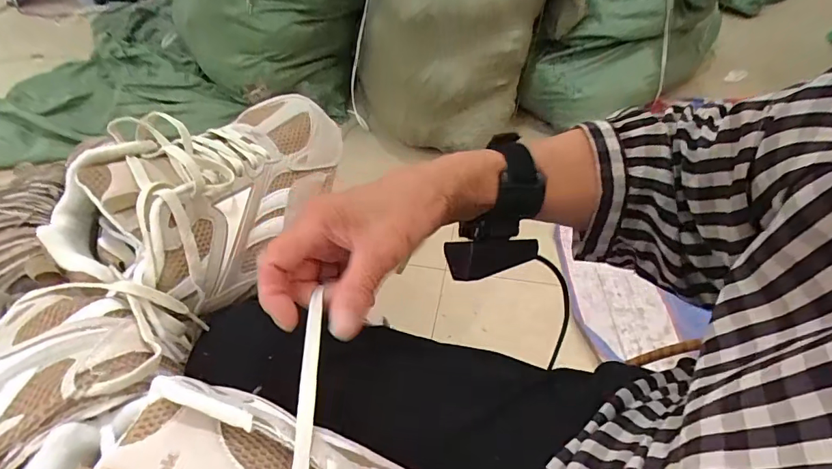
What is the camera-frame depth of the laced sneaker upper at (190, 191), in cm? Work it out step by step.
Edges: (65, 179), (332, 179)
Real span parallel to the image plane ~ 21.2 cm
Span in the image = 332 - 65 = 267 px
Focal length ~ 470 px
Distance from the camera = focal length * real span / span in the image = 470 * 21.2 / 267 = 37.3 cm
